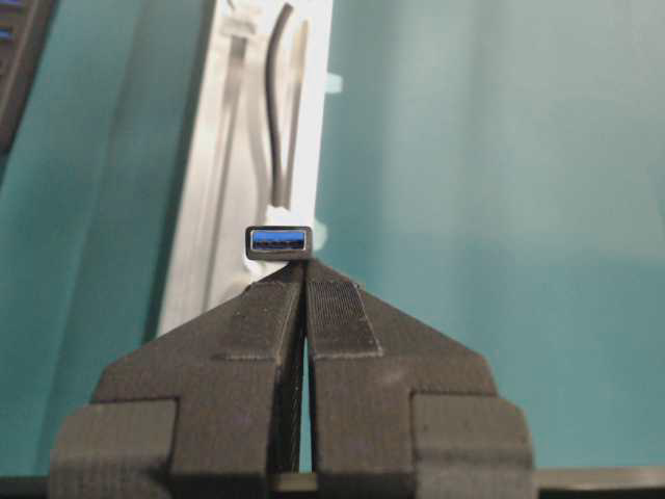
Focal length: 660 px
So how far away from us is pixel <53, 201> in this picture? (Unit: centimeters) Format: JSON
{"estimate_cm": 31.0}
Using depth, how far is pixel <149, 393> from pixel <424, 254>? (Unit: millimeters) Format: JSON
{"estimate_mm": 258}
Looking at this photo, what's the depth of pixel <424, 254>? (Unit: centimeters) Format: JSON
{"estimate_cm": 32.5}
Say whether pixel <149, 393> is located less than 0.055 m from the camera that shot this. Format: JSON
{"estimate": false}
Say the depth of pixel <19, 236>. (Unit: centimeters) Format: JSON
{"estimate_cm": 30.0}
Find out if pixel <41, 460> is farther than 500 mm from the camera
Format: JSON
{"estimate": false}
